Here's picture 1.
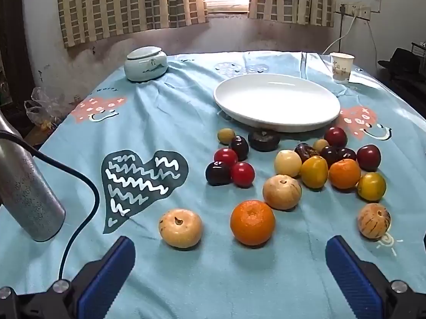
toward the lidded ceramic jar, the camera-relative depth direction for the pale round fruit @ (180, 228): farther
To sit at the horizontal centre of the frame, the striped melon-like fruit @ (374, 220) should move left.
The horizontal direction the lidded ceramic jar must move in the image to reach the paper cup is right.
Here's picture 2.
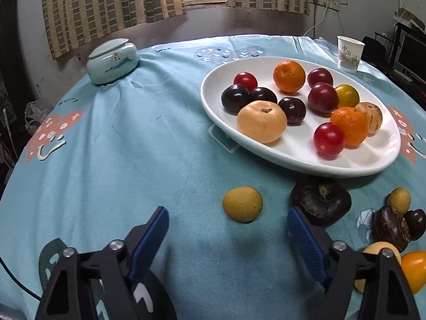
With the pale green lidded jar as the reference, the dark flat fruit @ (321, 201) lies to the right in the picture.
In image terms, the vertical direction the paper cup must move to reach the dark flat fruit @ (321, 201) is down.
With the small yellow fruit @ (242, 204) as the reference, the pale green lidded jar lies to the left in the picture.
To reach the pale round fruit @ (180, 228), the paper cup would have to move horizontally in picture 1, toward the left.
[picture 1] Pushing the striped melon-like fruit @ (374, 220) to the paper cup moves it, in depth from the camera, farther
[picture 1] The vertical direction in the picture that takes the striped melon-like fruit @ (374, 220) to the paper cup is up.
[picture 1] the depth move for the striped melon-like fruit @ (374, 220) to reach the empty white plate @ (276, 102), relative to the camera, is farther
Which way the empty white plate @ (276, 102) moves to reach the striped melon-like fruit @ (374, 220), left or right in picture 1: right.
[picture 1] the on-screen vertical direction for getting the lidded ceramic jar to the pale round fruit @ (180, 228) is down
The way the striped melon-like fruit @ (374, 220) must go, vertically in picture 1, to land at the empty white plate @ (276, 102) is up.
